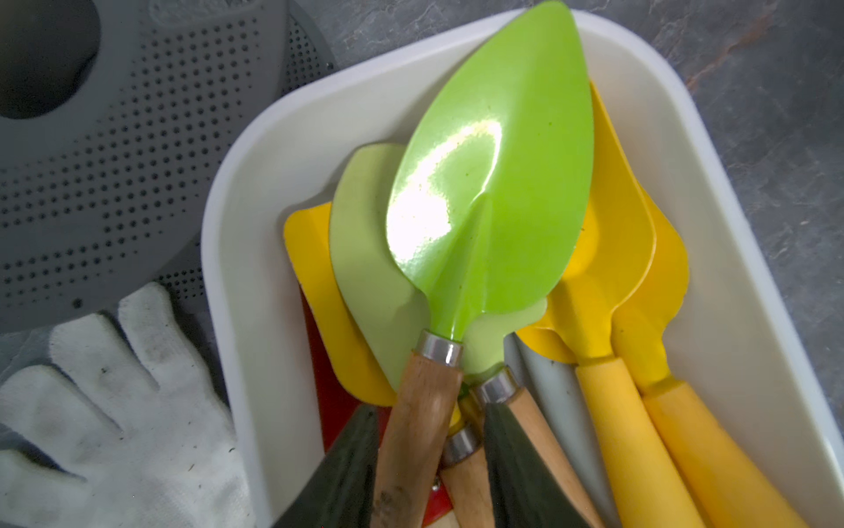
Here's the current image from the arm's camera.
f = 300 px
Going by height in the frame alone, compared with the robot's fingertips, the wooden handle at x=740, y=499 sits lower.
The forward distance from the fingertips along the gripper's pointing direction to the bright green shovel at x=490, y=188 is 4.5 cm.
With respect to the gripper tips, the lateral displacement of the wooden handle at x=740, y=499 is 9.7 cm to the right.
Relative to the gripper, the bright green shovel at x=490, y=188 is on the right.
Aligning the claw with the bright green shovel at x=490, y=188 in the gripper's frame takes 2.4 cm to the right and 6.0 cm up.
